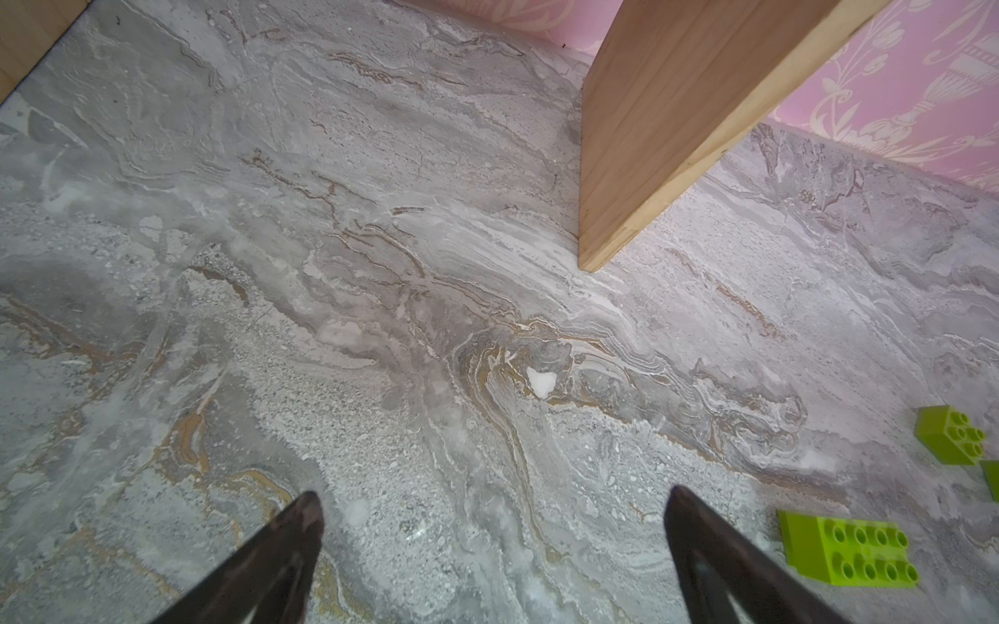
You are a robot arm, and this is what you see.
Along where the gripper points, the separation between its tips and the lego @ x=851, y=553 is 2.3 inches.
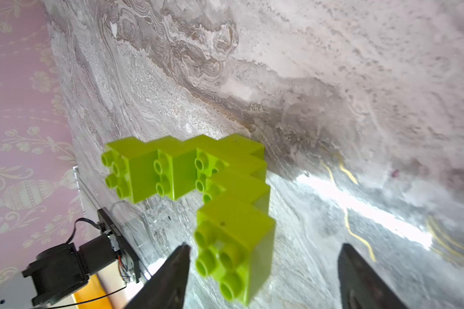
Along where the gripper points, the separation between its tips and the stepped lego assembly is 2.3 inches.
